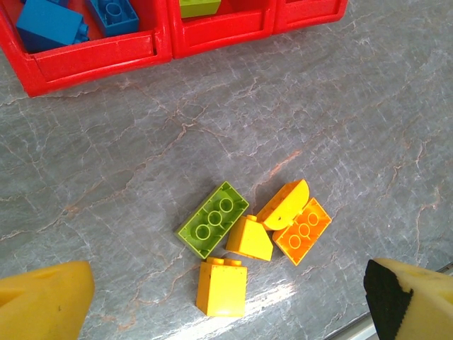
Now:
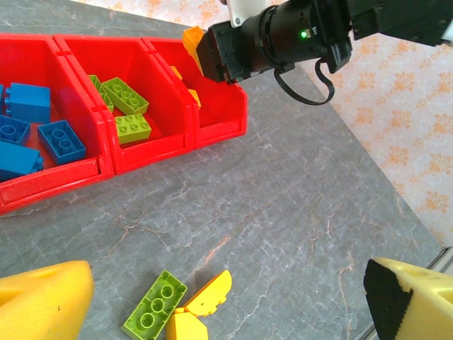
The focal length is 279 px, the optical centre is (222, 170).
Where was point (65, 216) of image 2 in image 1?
[116, 104]
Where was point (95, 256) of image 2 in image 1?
[149, 154]
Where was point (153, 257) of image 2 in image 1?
[212, 163]
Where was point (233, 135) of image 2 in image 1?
[326, 19]
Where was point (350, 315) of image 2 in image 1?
[421, 256]
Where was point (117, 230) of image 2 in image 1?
[173, 127]
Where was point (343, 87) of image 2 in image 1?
out of view
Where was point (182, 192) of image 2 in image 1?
[251, 89]
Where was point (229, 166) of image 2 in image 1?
[312, 62]
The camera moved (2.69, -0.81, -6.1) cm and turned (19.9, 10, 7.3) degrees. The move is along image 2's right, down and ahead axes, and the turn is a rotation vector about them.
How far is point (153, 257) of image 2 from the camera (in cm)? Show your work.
Same point in image 1: (212, 163)
Lens distortion: small
With the camera's turn undone = (212, 163) rotated by (-19.9, -10, -7.3) degrees = (166, 269)
Parallax in x = 166 − 153 = 13 px
Pixels from centre = 166 − 222 = -56 px
Depth = (focal length × move right − pixels from centre × move ahead) ÷ parallax = (279 × 2.69 − (-56) × (-6.1)) ÷ 13 = (750.51 − 341.6) ÷ 13 = 408.91 ÷ 13 = 31.5 cm
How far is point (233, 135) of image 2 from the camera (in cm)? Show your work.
Same point in image 1: (326, 19)
Lens distortion: small
With the camera's turn undone = (326, 19) rotated by (-19.9, -10, -7.3) degrees = (254, 125)
Parallax in x = 254 − 233 = 21 px
Pixels from centre = 254 − 222 = 32 px
Depth = (focal length × move right − pixels from centre × move ahead) ÷ parallax = (279 × 2.69 − 32 × (-6.1)) ÷ 21 = (750.51 − (-195.2)) ÷ 21 = 945.71 ÷ 21 = 45.0 cm
